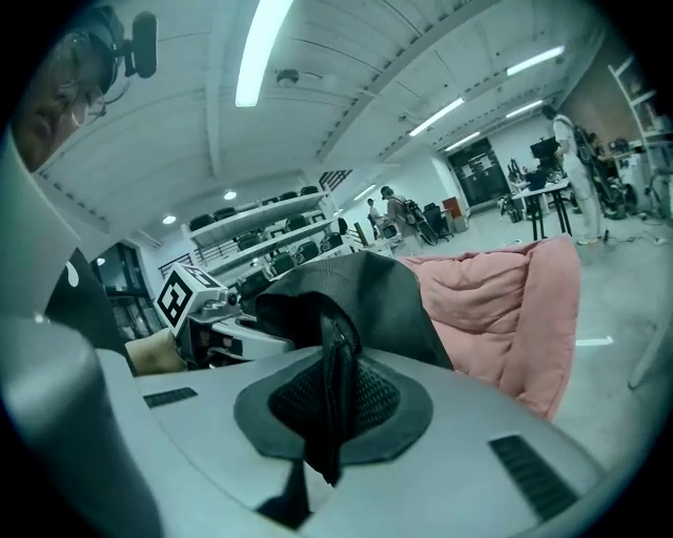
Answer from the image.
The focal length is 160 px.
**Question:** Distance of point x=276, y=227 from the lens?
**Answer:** 2.15 m

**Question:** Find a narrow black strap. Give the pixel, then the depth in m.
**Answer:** x=337, y=367, 0.10 m

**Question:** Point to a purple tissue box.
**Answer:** I can't spot any purple tissue box.

